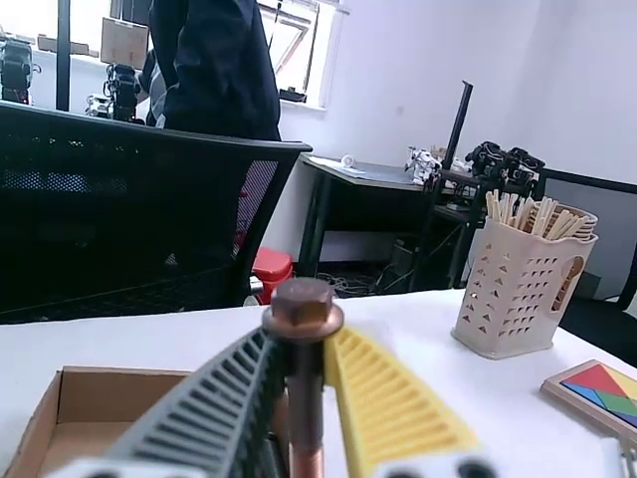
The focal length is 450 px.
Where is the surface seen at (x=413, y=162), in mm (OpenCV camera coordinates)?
(451, -368, 2157)

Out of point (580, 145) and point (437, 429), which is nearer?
point (437, 429)

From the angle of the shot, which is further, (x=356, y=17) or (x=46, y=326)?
(x=356, y=17)

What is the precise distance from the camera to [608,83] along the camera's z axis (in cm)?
212.4

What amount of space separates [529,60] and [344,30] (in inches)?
42.32

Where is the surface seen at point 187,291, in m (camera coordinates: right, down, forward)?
(-0.225, 0.088, 0.766)

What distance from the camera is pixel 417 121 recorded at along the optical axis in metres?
2.42

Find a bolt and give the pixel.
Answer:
(304, 389)

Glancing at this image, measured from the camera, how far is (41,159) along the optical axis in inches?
21.82

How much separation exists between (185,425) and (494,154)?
151.0 centimetres

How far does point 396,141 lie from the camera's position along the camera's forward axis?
241.0 cm

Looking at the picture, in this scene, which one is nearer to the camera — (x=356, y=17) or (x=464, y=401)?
(x=464, y=401)

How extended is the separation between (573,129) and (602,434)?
7.328 feet

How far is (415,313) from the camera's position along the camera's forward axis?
59.8 cm

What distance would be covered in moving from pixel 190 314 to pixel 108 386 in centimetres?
18.9

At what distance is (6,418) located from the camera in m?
0.33

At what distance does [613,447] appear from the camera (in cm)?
39.5

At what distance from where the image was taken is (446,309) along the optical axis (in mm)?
623
